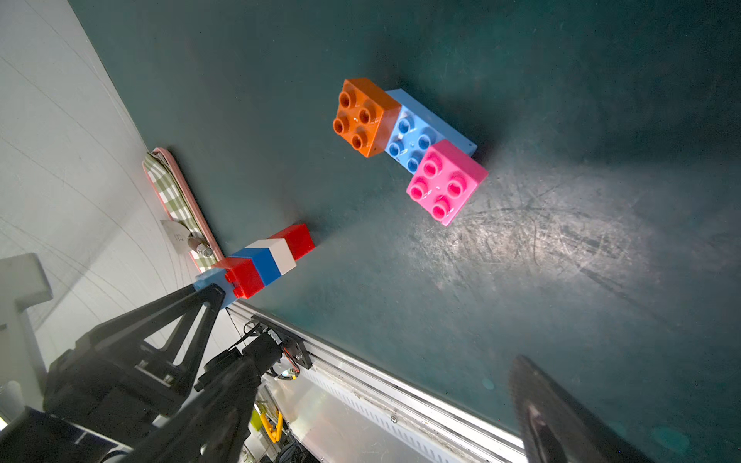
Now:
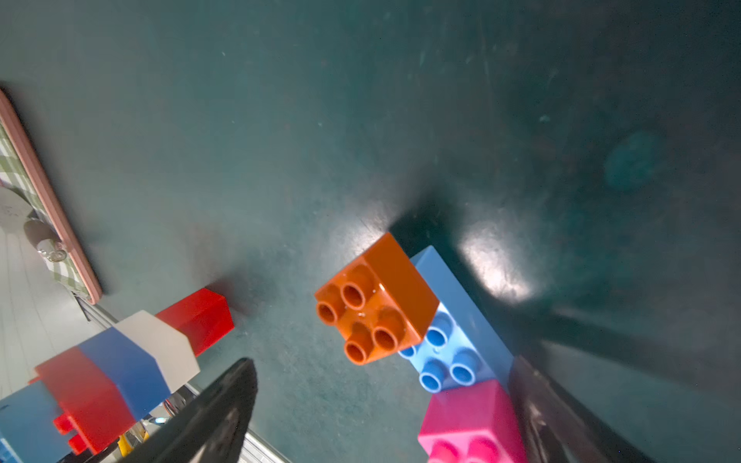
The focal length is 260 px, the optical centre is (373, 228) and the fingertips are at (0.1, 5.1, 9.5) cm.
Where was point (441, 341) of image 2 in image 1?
[409, 128]
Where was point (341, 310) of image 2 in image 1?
[346, 123]
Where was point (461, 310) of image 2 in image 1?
[420, 111]
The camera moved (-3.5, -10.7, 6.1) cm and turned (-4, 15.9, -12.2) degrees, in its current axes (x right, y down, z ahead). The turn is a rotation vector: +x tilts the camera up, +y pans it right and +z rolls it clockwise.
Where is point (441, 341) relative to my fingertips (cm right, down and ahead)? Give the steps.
Match in image 1: (409, 128)
Lens distortion: small, but non-square pixels can throw off triangulation
Estimated depth ≈ 9.9 cm
Right of the camera ≈ 2.6 cm
Down from the camera ≈ 4.0 cm
From the fingertips = (right, down, depth) − fingertips = (2.6, 4.0, 9.9) − (0.1, 5.1, 9.5) = (2.5, -1.1, 0.4) cm
Between the fingers? maybe
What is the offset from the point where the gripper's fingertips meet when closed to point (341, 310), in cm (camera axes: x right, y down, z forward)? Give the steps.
Match in image 1: (346, 123)
Lens distortion: small, but non-square pixels can throw off triangulation
Estimated depth ≈ 9.2 cm
Right of the camera ≈ -1.1 cm
Down from the camera ≈ 2.7 cm
From the fingertips = (right, down, depth) − fingertips = (-1.1, 2.7, 9.2) − (0.1, 5.1, 9.5) = (-1.2, -2.4, -0.3) cm
Between the fingers? no
